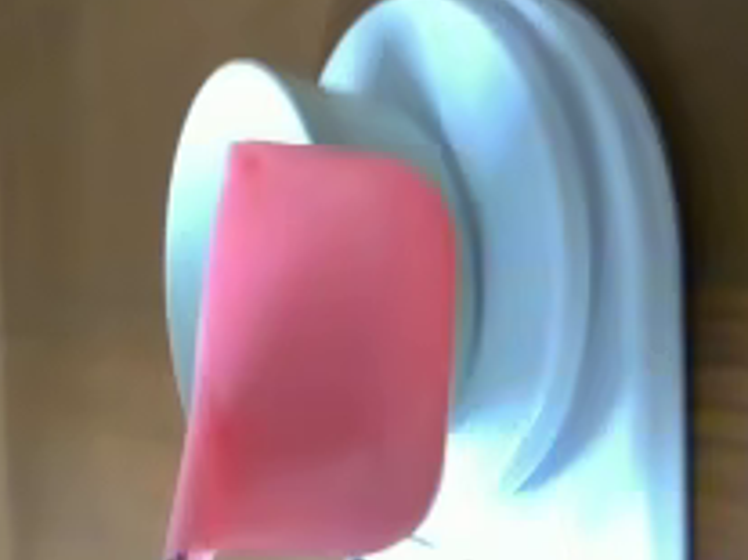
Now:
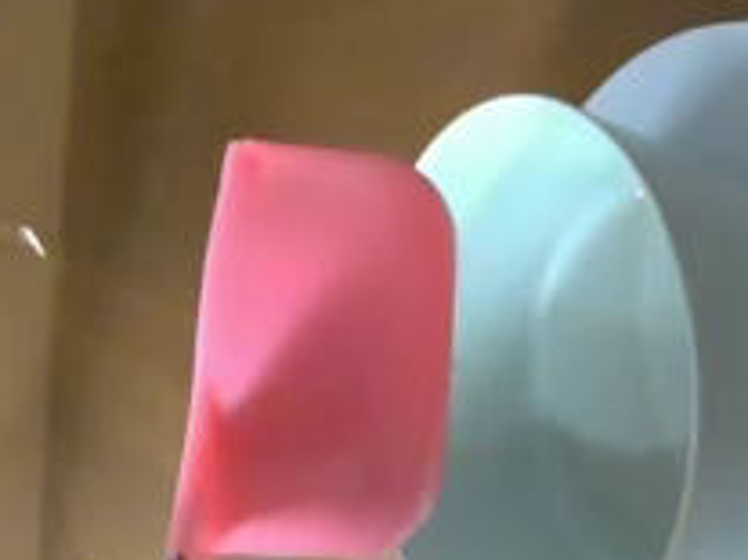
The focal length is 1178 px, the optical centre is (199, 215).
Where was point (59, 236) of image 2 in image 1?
[1, 323]
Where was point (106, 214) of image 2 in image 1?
[40, 295]
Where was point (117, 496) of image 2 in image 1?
[74, 554]
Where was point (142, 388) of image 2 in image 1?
[83, 445]
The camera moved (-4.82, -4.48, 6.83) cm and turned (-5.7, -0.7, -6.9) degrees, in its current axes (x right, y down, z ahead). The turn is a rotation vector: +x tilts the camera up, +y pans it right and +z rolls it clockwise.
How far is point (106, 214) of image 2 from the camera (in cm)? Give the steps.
Same point in image 1: (40, 295)
Lens distortion: small
With the camera's turn undone = (40, 295) rotated by (5.7, 0.7, 6.9) degrees = (53, 159)
Parallax in y = 159 - 214 = -55 px
Pixels from centre = 159 - 215 = -56 px
Depth = (focal length * move down - pixels from centre * move ahead) / parallax = (1178 * (-4.48) - (-56) * 6.83) / (-55) = (-5277.44 - (-382.48)) / (-55) = -4894.96 / (-55) = 89.0 cm
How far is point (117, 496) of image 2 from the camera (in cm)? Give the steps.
Same point in image 1: (74, 554)
Lens distortion: small
With the camera's turn undone = (74, 554) rotated by (5.7, 0.7, 6.9) degrees = (59, 414)
Parallax in y = 414 - 496 = -82 px
Pixels from centre = 414 - 215 = 199 px
Depth = (focal length * move down - pixels from centre * move ahead) / parallax = (1178 * (-4.48) - 199 * 6.83) / (-82) = (-5277.44 - 1359.17) / (-82) = -6636.61 / (-82) = 80.9 cm
